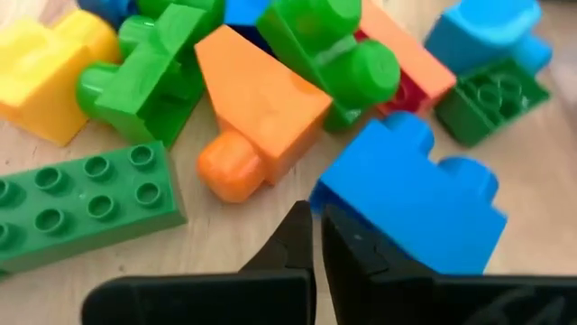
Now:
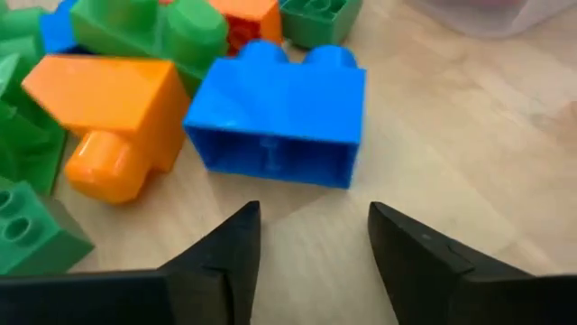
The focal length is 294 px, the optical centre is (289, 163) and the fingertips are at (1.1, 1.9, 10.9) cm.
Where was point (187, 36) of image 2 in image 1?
[359, 85]
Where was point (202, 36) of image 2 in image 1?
[371, 90]
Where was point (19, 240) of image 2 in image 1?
[146, 204]
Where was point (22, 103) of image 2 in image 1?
[186, 61]
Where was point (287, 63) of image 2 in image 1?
[430, 156]
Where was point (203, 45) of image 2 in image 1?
[367, 98]
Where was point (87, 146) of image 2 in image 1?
[224, 145]
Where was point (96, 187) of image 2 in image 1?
[216, 185]
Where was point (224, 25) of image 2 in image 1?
[396, 88]
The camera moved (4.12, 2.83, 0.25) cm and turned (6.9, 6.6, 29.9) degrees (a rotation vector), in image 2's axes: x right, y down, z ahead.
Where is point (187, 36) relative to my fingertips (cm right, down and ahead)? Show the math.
Same point in image 1: (359, 85)
Lens distortion: small
Corrected for the turn = (359, 85) rotated by (-6.9, -6.6, -29.9) degrees = (287, 106)
Parallax in x = 287 - 187 = 100 px
Pixels from centre = 287 - 289 = -2 px
Depth = (focal length * move right - pixels from centre * move ahead) / parallax = (294 * 4.12 - (-2) * 0.25) / 100 = (1211.28 - (-0.5)) / 100 = 1211.78 / 100 = 12.1 cm
Right of the camera = (x - centre x) * depth / focal length = (187 - 289) * 12.1 / 294 = -4.2 cm
Down from the camera = (y - centre y) * depth / focal length = (36 - 163) * 12.1 / 294 = -5.2 cm
Offset = (right, down, depth) - fingertips = (-4.2, -5.2, 12.1) - (1.1, 1.9, 10.9) = (-5.3, -7.1, 1.2) cm
Between the fingers? no
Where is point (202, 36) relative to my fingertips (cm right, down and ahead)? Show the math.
Same point in image 1: (371, 90)
Lens distortion: small
Corrected for the turn = (371, 90) rotated by (-6.9, -6.6, -29.9) degrees = (299, 105)
Parallax in x = 299 - 202 = 97 px
Pixels from centre = 299 - 289 = 10 px
Depth = (focal length * move right - pixels from centre * move ahead) / parallax = (294 * 4.12 - 10 * 0.25) / 97 = (1211.28 - 2.5) / 97 = 1208.78 / 97 = 12.5 cm
Right of the camera = (x - centre x) * depth / focal length = (202 - 289) * 12.5 / 294 = -3.7 cm
Down from the camera = (y - centre y) * depth / focal length = (36 - 163) * 12.5 / 294 = -5.4 cm
Offset = (right, down, depth) - fingertips = (-3.7, -5.4, 12.5) - (1.1, 1.9, 10.9) = (-4.8, -7.3, 1.6) cm
Between the fingers? no
